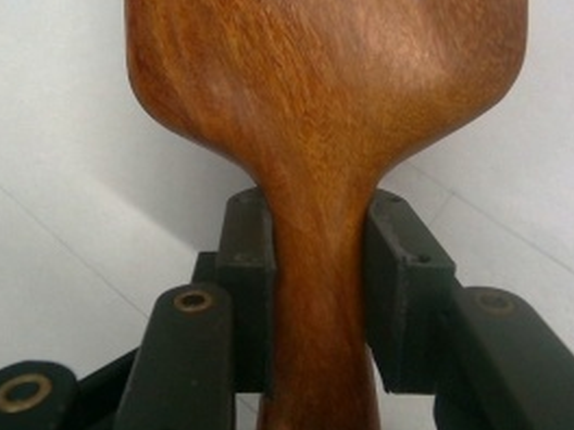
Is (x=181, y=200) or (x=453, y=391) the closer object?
(x=453, y=391)

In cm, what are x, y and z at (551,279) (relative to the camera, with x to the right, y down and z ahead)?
(8.1, 2.0, 14.8)

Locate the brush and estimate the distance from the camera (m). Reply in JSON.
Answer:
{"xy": [331, 74], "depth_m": 0.080}

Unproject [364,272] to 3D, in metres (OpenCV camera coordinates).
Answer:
(0.014, 0.011, 0.089)

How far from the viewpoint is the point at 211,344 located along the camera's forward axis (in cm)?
6.1

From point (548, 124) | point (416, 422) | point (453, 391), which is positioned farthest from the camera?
point (548, 124)

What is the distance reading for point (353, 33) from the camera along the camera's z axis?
0.080 meters

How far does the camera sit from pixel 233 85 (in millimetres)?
81

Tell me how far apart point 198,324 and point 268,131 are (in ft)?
0.117

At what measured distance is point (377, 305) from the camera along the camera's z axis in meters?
0.083

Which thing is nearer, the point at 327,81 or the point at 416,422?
the point at 327,81

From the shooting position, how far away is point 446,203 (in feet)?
0.510

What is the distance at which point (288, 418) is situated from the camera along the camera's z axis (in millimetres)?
82

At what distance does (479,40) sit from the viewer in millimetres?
82

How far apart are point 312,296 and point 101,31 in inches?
5.88

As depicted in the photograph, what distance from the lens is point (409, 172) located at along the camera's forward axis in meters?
0.158

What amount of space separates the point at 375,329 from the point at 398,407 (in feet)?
0.221

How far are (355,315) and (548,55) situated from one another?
0.135m
